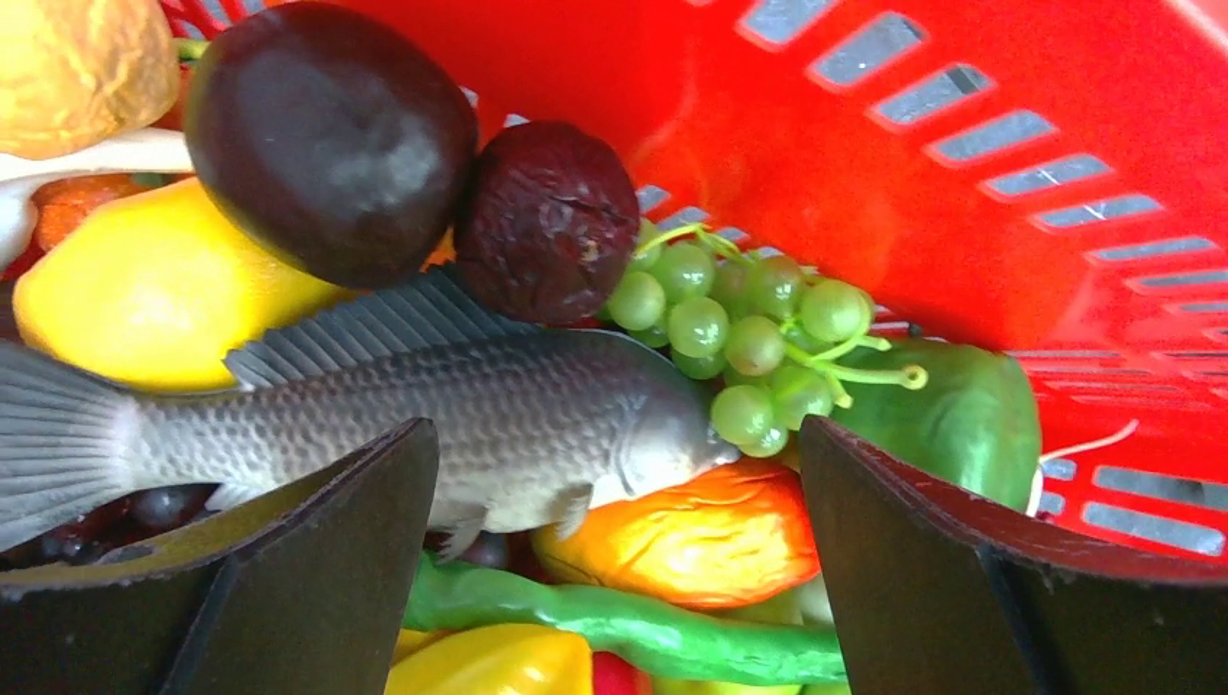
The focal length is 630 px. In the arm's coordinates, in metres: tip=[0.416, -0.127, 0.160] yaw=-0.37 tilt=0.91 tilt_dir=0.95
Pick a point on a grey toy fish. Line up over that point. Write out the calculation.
Grey toy fish: at (569, 413)
Spot straight below the gripper: (587, 414)
Gap right in the picture ≈ -0.005 m
Gap up in the picture ≈ 0.000 m
Picture right, in the arm's axes = (cos(yaw), sin(yaw)) = (cos(-0.37), sin(-0.37)) = (0.932, -0.362)
Picture up, in the arm's axes = (-sin(yaw), cos(yaw)) = (0.362, 0.932)
Move = gap right × picture right + gap up × picture up = -0.005 × (0.932, -0.362) + 0.000 × (0.362, 0.932) = (-0.005, 0.002) m
Target = tip + move = (0.416, -0.127) + (-0.005, 0.002) = (0.411, -0.125) m
Distance to move = √((-0.005)² + 0.002²) = 0.005 m
Already lined up (within 0.02 m)? 0.005 < 0.02, so yes
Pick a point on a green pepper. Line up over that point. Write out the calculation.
Green pepper: at (688, 645)
Spot straight below the gripper: (587, 414)
Gap right in the picture ≈ 0.034 m
Gap up in the picture ≈ -0.074 m
Picture right, in the arm's axes = (cos(yaw), sin(yaw)) = (cos(-0.37), sin(-0.37)) = (0.932, -0.362)
Picture up, in the arm's axes = (-sin(yaw), cos(yaw)) = (0.362, 0.932)
Move = gap right × picture right + gap up × picture up = 0.034 × (0.932, -0.362) + (-0.074) × (0.362, 0.932) = (0.005, -0.081) m
Target = tip + move = (0.416, -0.127) + (0.005, -0.081) = (0.421, -0.208) m
Distance to move = √(0.005² + (-0.081)²) = 0.081 m
Already lined up (within 0.02 m)? 0.081 ≥ 0.02, so no
